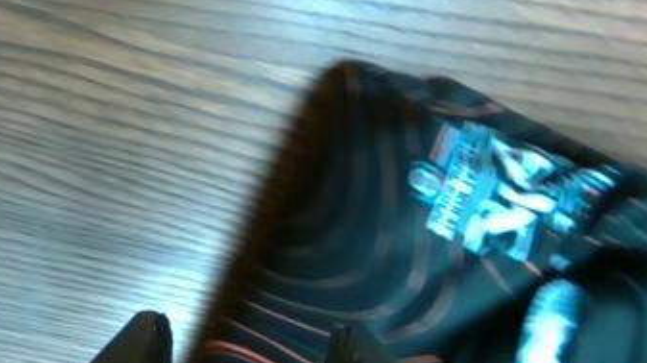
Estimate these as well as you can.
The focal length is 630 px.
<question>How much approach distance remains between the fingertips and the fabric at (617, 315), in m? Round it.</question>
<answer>approximately 0.08 meters</answer>
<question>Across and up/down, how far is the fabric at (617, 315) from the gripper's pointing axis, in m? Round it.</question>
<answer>0.12 meters to the right and 0.07 meters down</answer>
